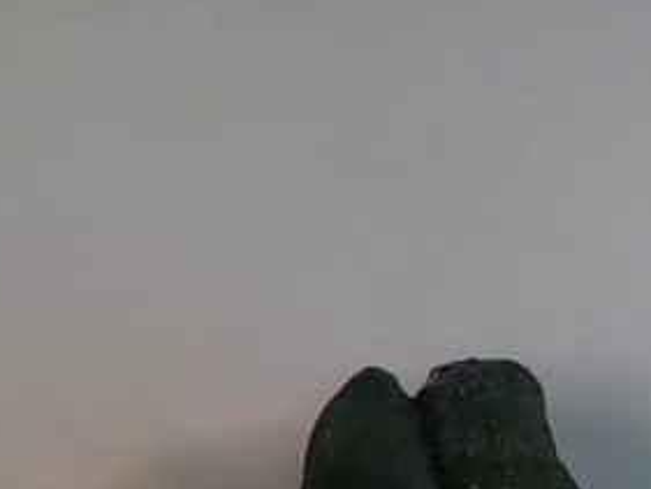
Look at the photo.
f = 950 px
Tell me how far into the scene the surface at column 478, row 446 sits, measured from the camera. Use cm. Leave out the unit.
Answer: 8
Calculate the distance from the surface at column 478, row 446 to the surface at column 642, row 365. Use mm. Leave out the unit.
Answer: 50
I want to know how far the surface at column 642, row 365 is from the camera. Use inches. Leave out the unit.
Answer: 5
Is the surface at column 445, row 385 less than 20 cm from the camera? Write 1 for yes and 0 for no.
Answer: 1
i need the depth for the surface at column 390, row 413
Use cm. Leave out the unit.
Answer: 8
